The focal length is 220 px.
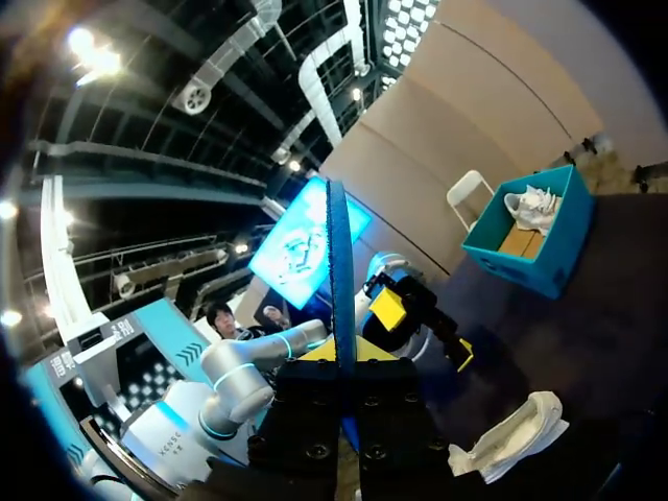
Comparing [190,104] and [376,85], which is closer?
[190,104]

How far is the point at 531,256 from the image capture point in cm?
47.6

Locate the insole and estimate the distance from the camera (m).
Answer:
(342, 271), 0.079 m

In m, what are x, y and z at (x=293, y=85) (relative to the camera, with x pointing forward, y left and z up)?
(3.527, 1.177, 3.658)

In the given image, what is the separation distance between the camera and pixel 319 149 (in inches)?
233.00

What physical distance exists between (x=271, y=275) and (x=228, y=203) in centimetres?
367.5

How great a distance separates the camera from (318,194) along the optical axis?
6.050 feet

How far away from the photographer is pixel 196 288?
503.0 centimetres

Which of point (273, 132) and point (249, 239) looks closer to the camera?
point (273, 132)

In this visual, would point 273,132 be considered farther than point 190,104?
Yes

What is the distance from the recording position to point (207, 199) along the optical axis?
3949 mm

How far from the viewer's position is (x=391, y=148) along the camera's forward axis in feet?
6.169

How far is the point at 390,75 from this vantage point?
167.56 inches

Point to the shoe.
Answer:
(516, 433)

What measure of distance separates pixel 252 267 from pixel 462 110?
263.2 cm

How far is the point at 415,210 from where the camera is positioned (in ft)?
6.509

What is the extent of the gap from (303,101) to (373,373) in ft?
18.156

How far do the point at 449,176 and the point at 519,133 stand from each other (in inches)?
37.48

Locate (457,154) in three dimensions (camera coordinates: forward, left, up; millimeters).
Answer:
(1806, -1067, 998)
